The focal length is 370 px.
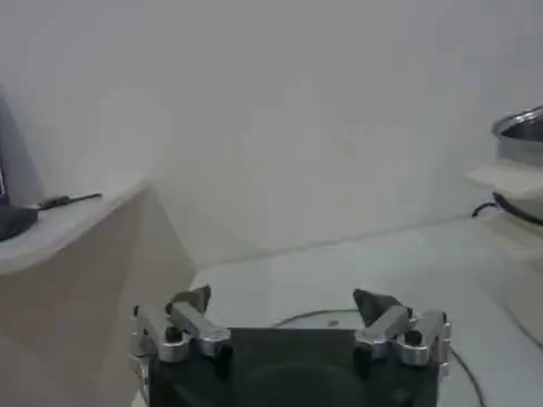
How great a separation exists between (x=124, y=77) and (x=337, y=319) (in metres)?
0.557

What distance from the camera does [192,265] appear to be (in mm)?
762

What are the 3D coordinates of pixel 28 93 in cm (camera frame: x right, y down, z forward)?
(-45.9, -20.7, 68.2)

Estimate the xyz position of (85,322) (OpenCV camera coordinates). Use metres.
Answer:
(-0.416, 0.266, 0.805)

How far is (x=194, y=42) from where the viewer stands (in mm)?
647

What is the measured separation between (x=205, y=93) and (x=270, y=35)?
0.153 m

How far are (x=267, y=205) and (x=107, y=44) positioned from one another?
0.412m

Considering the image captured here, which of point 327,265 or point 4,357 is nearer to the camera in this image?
point 327,265

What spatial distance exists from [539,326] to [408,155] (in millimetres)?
390

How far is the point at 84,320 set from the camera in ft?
2.637

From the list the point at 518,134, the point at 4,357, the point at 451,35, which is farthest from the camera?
the point at 4,357

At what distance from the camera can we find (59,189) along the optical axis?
0.730 meters

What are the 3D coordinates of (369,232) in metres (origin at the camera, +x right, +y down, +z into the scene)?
(0.196, 0.059, 0.731)

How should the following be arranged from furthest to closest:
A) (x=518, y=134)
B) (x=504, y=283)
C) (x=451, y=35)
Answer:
(x=451, y=35), (x=504, y=283), (x=518, y=134)

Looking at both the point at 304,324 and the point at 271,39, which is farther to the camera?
the point at 271,39

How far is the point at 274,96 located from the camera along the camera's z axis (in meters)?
0.668

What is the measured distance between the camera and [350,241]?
72.1 centimetres

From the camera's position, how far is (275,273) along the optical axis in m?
0.657

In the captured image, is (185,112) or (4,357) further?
(4,357)

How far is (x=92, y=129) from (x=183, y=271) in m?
0.332

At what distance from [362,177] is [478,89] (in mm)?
255

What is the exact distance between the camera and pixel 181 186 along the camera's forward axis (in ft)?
2.360

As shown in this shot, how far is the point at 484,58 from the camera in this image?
0.641 metres
